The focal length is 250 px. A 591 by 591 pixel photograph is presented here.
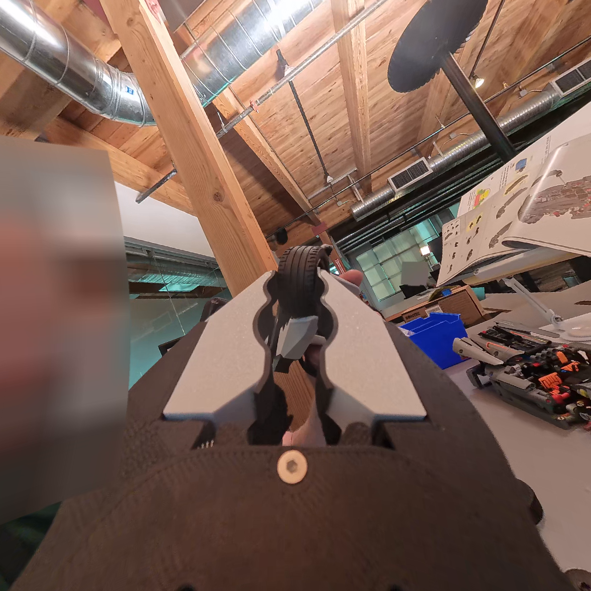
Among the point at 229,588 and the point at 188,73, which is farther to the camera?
the point at 188,73

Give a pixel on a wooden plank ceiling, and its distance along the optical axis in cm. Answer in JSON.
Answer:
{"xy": [287, 134], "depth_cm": 330.6}

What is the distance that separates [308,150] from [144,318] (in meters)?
3.274

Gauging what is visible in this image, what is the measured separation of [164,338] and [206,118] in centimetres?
171.7

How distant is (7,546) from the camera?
23.5 cm

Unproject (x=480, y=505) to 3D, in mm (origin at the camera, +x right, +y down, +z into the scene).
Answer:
(35, 40, 47)

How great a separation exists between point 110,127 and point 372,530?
10.679ft

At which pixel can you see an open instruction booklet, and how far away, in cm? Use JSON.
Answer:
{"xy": [498, 217], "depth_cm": 52.0}

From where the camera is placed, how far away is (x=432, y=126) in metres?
4.184

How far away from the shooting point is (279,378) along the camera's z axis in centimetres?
90.7

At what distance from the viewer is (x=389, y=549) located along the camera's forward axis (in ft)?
0.130

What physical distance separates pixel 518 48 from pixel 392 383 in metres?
5.841

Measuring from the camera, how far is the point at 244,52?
1.447 metres

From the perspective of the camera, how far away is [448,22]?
97.9 centimetres

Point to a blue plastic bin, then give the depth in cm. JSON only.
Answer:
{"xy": [432, 335], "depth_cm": 58.2}

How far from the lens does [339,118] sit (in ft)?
11.300

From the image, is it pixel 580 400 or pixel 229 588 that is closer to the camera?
pixel 229 588

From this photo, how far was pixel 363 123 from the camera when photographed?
3.170 meters

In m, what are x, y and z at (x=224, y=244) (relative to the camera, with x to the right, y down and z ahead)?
(-0.278, -0.200, 0.977)

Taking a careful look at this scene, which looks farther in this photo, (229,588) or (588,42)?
(588,42)
